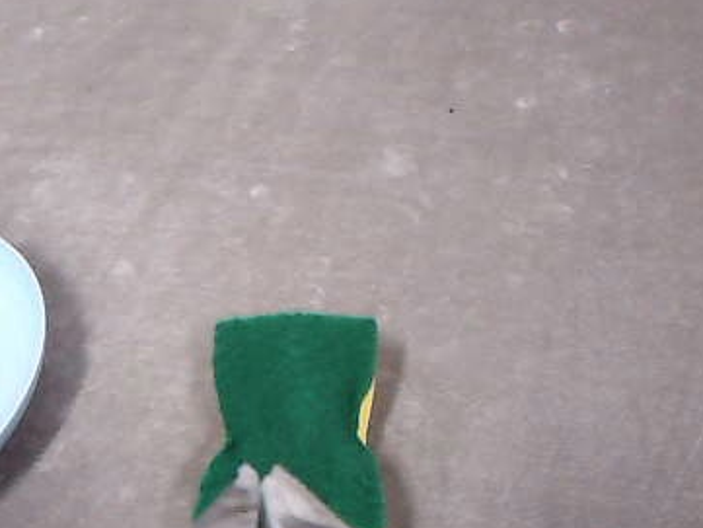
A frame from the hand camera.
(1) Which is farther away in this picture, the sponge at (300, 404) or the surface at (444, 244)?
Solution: The surface at (444, 244), I'd say.
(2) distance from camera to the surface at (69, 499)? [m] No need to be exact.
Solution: Depth: 0.34 meters.
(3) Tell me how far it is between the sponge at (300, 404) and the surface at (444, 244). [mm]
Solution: Roughly 140 millimeters.
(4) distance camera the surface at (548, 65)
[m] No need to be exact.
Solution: It's about 0.54 meters away.
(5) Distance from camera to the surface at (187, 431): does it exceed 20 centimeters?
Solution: Yes.
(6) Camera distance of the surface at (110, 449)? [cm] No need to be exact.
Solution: Looks like 36 centimeters.
